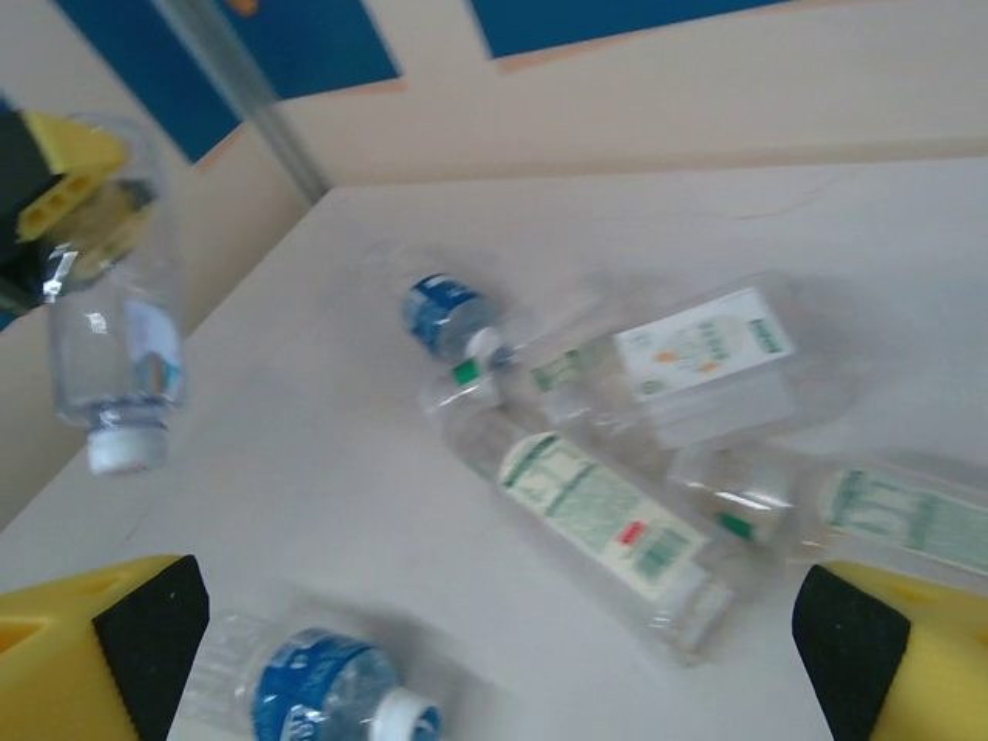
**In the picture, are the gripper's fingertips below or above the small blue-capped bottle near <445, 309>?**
Below.

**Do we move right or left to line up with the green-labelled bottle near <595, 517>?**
Right.

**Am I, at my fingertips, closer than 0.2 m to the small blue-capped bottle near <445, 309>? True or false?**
False.

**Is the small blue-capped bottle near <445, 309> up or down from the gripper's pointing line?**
Down.

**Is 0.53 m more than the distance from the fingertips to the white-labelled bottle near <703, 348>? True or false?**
True.

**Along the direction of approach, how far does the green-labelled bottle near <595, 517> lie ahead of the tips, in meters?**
0.159 m.

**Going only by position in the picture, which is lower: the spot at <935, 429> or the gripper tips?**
The gripper tips.

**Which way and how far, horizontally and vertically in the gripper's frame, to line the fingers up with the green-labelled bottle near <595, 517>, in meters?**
0.047 m to the right, 0.121 m down.

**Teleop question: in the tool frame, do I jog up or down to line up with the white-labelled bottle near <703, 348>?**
Down.

